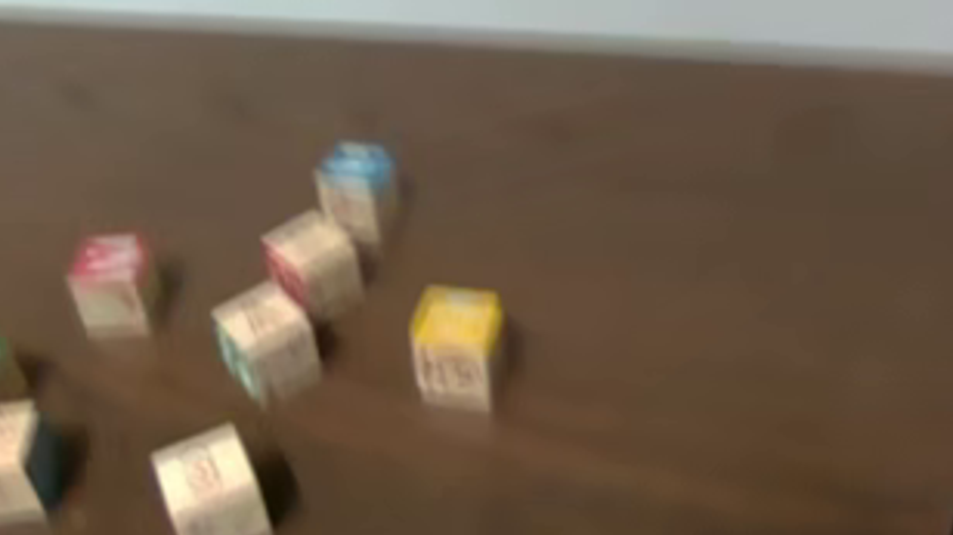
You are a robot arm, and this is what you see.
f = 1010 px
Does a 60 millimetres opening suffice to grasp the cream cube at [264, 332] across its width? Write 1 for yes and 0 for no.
1
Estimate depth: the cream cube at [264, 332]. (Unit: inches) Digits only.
16
